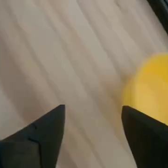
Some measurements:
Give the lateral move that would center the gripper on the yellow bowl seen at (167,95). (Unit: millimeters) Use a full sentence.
I need to move sideways to line up with the yellow bowl seen at (167,95), and the move is 114 mm right.
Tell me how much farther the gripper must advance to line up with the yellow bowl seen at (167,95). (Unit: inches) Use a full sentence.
In the pointing direction, the distance still to close between the jaws and the yellow bowl seen at (167,95) is 4.1 in.
